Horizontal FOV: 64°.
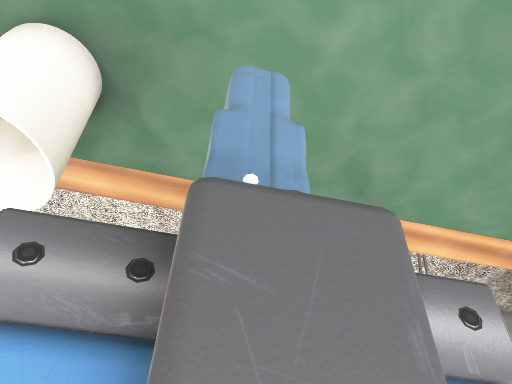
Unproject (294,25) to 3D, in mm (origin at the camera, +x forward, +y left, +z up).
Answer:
(340, -32, 138)

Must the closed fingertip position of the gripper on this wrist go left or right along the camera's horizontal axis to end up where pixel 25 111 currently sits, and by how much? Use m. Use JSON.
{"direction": "left", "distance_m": 0.150}

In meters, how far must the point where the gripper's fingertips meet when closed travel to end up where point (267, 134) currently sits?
0.040

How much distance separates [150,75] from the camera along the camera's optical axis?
1.232 feet

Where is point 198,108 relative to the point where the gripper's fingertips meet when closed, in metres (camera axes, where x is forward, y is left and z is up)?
(0.243, 0.055, 0.047)

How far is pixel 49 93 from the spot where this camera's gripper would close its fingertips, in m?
0.207

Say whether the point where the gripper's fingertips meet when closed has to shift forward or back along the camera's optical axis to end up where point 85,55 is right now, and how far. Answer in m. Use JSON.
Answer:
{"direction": "forward", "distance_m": 0.200}

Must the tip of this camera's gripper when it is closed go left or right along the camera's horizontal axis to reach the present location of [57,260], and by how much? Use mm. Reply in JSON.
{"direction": "left", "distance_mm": 32}

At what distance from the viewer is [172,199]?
19.45 inches

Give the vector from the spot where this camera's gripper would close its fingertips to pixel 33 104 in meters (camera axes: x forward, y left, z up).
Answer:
(0.123, 0.150, 0.025)

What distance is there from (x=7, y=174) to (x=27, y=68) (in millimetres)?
97

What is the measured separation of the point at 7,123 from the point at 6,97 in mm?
121

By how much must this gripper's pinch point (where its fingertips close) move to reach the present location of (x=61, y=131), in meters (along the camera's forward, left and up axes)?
(0.142, 0.140, 0.010)

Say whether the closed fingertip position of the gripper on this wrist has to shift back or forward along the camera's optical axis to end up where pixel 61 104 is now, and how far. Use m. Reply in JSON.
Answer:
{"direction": "forward", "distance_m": 0.148}

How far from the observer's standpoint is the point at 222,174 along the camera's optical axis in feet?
0.335

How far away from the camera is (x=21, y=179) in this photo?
339mm

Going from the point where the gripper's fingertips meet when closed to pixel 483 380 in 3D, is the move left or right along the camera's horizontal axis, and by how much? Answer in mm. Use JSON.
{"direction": "right", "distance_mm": 40}

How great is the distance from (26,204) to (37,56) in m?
0.113

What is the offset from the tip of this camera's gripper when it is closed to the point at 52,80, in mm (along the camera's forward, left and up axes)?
(149, 150, 49)

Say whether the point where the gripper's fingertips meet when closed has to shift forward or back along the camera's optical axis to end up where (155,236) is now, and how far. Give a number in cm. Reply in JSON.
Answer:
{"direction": "back", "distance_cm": 8.1}
